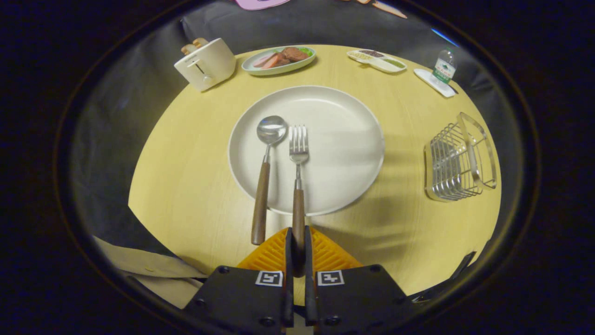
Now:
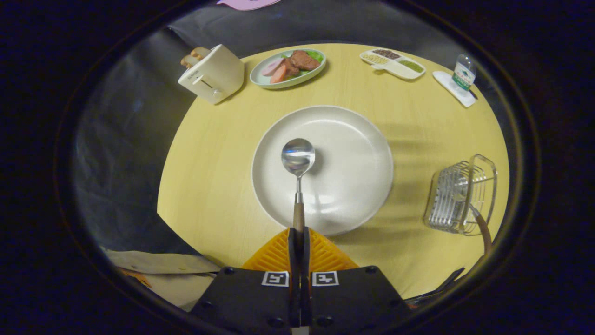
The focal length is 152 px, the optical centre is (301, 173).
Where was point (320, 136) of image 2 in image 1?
[307, 113]
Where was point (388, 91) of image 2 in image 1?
[372, 81]
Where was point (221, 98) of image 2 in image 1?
[209, 85]
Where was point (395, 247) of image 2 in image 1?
[394, 228]
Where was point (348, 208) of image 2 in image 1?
[338, 185]
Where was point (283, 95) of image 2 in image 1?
[271, 82]
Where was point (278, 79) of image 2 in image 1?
[269, 67]
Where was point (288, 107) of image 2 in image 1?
[275, 91]
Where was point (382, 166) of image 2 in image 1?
[371, 139]
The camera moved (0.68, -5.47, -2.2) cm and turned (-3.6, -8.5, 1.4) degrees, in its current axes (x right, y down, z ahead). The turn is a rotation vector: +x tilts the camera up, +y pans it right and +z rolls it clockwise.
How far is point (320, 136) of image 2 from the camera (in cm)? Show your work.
Same point in image 1: (307, 113)
Lens distortion: too large to triangulate
Depth ≈ 23.4 cm
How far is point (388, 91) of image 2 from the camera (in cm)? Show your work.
Same point in image 1: (372, 81)
Lens distortion: too large to triangulate
Depth ≈ 22.5 cm
